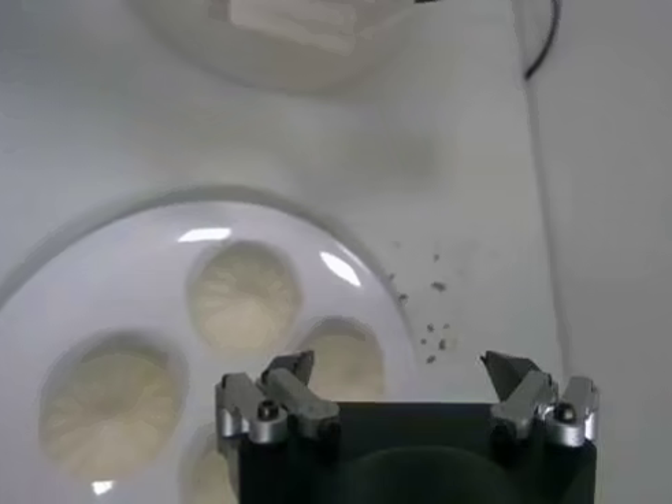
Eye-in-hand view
- distance camera the white plate at x=60, y=296
Answer in centimeters.
- Depth: 32cm.
- If I'm looking through this camera, how far away is the surface at x=218, y=145? Answer in centimeters.
- 40cm from the camera.
- The surface at x=225, y=181 — depth? Answer in centimeters.
- I'd say 39cm.
